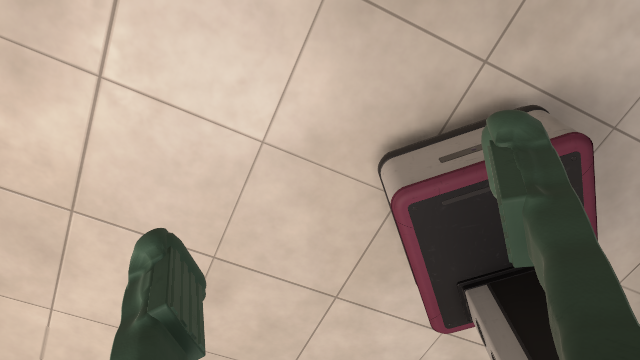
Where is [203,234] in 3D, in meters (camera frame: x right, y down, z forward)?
(-0.315, 0.147, 1.090)

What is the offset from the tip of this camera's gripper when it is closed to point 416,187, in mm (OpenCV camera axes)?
(181, 5, 636)

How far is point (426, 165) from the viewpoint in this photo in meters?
0.821

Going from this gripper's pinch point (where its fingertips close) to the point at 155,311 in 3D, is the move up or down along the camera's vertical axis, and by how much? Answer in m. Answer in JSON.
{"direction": "down", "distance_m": 0.024}

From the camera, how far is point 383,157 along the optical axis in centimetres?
91.9

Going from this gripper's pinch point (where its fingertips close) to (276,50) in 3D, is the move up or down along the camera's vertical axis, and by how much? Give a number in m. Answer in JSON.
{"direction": "up", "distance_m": 0.288}

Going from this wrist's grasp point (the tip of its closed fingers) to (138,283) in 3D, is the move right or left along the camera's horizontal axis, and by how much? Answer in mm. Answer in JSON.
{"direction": "left", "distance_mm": 57}

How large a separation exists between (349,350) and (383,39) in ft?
3.197

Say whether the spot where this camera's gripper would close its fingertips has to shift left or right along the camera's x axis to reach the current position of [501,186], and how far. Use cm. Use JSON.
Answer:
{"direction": "right", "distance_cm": 3.9}

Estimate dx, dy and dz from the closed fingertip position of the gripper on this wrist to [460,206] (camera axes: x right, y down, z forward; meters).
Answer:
(0.269, 0.042, 0.647)

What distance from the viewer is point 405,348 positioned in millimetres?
1325

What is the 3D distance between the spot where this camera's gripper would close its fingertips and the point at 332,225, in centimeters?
95.9

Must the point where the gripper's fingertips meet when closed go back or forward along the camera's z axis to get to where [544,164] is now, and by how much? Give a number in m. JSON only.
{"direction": "back", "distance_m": 0.037}

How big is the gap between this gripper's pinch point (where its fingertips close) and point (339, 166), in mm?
871

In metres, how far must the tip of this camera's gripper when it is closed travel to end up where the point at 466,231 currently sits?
0.741

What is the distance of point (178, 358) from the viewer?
0.106 m

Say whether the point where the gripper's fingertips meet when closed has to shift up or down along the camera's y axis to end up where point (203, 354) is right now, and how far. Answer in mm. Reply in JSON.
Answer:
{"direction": "down", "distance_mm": 39}

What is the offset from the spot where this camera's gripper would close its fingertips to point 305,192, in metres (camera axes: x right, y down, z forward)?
(-0.041, 0.023, 0.902)

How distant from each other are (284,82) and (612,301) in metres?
0.880

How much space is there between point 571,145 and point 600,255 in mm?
776
